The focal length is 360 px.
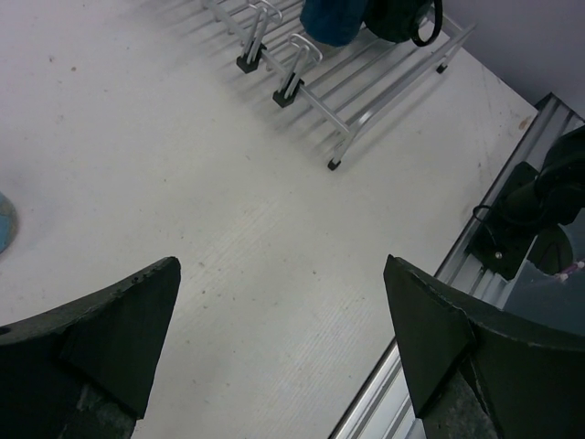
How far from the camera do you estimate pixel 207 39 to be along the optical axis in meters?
0.489

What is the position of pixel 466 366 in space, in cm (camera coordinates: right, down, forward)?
(3.8, 3.3, 8.0)

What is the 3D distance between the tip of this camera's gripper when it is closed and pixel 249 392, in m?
0.244

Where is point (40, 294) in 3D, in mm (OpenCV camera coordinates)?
(-239, 67, 328)

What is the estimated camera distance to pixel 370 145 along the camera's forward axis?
0.496m

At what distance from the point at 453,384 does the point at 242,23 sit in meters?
0.556

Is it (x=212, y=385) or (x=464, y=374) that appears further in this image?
(x=212, y=385)

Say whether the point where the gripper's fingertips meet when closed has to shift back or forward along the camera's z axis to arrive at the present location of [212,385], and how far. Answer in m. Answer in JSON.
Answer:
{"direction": "forward", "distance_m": 0.189}

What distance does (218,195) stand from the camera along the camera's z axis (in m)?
0.410

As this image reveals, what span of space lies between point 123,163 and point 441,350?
393 millimetres

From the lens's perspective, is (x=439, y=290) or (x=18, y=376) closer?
(x=18, y=376)

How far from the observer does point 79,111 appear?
1.324ft

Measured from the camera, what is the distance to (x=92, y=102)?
0.411m

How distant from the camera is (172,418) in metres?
0.319

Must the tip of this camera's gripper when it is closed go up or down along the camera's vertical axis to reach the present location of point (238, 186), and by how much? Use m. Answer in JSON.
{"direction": "up", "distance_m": 0.067}

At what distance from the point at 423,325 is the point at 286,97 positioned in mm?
355

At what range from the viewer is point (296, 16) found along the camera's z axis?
0.549 m

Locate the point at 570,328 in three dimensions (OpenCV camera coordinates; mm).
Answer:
(360, 141, 465)

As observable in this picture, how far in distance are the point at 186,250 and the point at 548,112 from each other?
65.3 centimetres

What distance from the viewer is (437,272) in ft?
1.487

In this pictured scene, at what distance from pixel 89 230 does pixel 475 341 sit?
37.8 cm

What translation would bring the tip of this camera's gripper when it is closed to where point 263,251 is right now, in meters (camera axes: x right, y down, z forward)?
(-0.030, 0.009, 0.251)

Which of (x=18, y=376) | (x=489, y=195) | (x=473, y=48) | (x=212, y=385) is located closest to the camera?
(x=18, y=376)

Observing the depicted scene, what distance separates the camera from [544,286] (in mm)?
480

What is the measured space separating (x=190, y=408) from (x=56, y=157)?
0.961 ft

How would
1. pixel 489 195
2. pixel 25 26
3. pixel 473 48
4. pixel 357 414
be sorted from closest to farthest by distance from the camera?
pixel 357 414 → pixel 25 26 → pixel 489 195 → pixel 473 48

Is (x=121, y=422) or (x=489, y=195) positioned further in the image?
(x=489, y=195)
